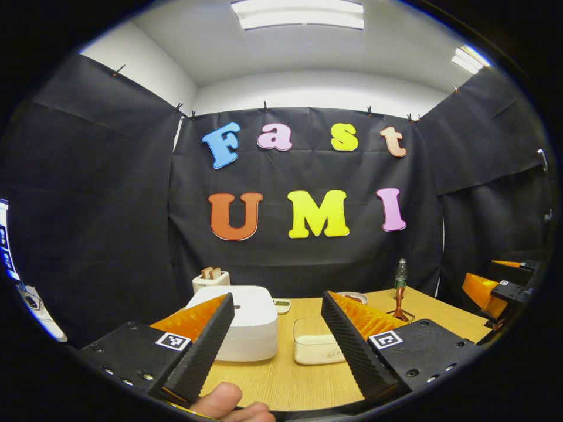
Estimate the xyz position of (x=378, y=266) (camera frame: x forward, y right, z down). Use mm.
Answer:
(940, 567, 370)

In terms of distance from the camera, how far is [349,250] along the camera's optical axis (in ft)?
3.18

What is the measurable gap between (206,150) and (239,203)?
18.18 inches

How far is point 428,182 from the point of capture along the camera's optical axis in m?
0.96

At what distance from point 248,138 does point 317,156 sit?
1.479 ft

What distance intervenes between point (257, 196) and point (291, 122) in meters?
0.60

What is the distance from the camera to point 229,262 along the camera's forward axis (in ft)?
3.15

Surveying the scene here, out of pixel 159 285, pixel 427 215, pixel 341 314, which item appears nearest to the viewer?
pixel 341 314

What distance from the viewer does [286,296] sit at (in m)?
0.94

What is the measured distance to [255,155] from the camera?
1074mm

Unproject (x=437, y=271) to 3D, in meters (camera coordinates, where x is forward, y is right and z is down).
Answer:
(0.868, 1.066, 0.465)

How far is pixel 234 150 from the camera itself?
107.2 centimetres

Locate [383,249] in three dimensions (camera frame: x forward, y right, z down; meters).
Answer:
(0.951, 0.596, 0.252)

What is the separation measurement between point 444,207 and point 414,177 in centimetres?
32.0

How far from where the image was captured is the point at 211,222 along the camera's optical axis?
996mm

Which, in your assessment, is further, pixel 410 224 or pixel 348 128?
pixel 348 128

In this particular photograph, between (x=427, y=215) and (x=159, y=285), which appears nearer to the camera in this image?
(x=159, y=285)

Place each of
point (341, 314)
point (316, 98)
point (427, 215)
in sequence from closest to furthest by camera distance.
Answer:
point (341, 314)
point (427, 215)
point (316, 98)

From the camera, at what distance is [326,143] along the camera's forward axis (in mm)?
1079

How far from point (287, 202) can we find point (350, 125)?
0.75 meters

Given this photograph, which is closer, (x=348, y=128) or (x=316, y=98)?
(x=348, y=128)

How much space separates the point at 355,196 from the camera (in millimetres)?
1033

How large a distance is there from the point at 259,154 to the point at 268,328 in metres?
1.02
